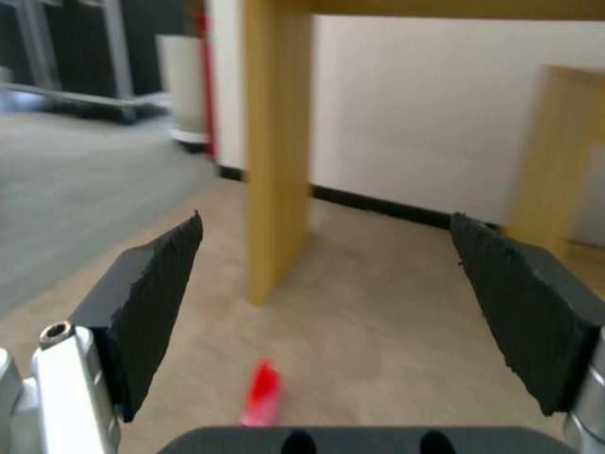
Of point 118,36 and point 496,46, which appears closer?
point 496,46

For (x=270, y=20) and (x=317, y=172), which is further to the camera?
(x=317, y=172)

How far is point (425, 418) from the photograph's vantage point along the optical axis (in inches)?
23.98

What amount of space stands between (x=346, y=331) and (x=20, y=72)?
115.34 inches

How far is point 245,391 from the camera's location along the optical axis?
2.117 ft

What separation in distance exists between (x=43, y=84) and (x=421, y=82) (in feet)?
8.778

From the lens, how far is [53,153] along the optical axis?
1716 millimetres

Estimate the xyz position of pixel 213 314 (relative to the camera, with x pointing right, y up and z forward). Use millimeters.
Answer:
(-240, -173, 810)

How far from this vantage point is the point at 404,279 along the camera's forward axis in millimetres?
953

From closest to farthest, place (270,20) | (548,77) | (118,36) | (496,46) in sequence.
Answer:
(270,20), (548,77), (496,46), (118,36)

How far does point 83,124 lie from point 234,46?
1.563m

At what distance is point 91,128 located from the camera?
2.120m

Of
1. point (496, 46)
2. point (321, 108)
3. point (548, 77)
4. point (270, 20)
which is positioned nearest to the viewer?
point (270, 20)

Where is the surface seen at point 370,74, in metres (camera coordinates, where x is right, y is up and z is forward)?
(0.251, 0.436, 1.163)

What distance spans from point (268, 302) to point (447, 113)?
2.670ft

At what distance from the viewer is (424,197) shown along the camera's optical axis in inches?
47.69

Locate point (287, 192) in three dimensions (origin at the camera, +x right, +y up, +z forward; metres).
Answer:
(-0.050, 0.077, 0.892)

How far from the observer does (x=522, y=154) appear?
105.2cm

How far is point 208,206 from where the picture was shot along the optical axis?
1277 mm

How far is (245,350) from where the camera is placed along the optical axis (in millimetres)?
725

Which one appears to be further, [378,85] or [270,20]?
[378,85]

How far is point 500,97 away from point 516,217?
0.333 metres

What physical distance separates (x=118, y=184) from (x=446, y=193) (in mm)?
1450
